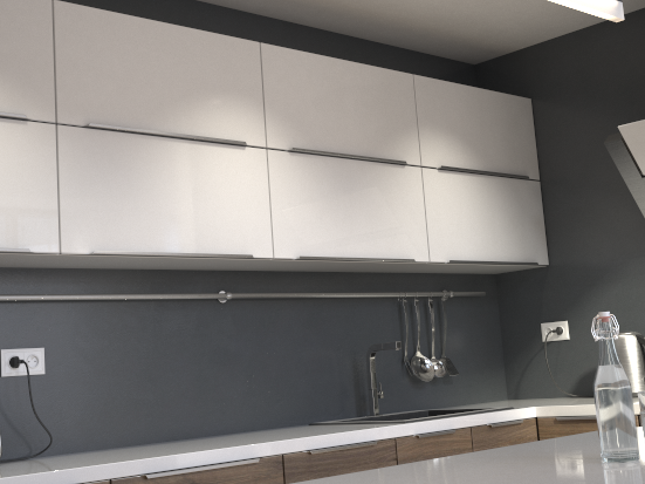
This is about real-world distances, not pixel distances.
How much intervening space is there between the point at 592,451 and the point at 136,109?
1.91 metres

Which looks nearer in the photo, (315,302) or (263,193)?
(263,193)

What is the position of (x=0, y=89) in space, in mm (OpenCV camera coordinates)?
(-943, -447, 3054)

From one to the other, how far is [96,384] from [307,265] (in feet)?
3.01

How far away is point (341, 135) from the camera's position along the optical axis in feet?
13.1

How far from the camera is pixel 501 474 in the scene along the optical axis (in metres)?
1.82

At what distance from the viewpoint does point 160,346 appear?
3681 mm

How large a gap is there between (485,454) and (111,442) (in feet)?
5.47

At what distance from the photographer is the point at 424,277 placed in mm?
4663

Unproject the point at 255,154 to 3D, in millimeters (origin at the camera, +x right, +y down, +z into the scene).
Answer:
(-236, -312, 3676)

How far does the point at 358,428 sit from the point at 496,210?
1429 millimetres

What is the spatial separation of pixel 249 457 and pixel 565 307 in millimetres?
2087

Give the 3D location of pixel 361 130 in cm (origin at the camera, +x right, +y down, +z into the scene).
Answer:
(15, -44, 406)

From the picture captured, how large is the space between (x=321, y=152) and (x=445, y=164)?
2.38 ft

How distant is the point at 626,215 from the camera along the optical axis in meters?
4.49

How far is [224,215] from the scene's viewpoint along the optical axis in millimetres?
3545

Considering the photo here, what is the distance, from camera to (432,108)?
4373mm

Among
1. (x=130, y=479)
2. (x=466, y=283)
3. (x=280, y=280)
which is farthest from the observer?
(x=466, y=283)

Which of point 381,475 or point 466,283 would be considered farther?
point 466,283

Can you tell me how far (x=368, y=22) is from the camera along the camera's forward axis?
4.40 meters

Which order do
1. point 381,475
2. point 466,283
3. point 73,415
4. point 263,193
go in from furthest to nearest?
point 466,283 > point 263,193 > point 73,415 > point 381,475

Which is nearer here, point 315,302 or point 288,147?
point 288,147

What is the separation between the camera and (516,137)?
475 cm
